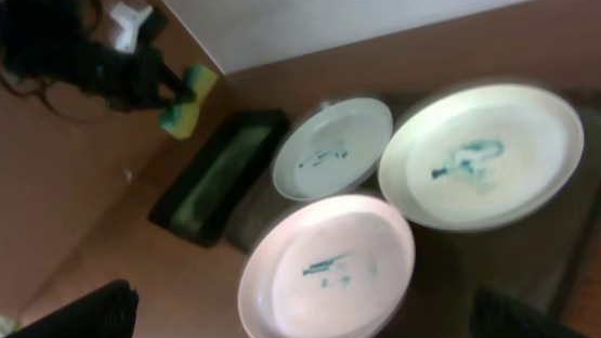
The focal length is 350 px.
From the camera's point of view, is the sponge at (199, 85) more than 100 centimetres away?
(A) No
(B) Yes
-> A
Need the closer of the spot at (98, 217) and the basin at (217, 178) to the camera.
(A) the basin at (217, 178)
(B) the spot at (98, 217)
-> A
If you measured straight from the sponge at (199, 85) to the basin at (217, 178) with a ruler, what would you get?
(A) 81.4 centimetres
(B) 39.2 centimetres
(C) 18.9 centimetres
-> C
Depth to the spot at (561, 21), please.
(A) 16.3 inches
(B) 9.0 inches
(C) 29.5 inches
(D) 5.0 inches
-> A
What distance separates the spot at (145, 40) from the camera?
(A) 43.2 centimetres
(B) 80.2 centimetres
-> A
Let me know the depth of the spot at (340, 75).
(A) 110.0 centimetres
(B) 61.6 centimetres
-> B
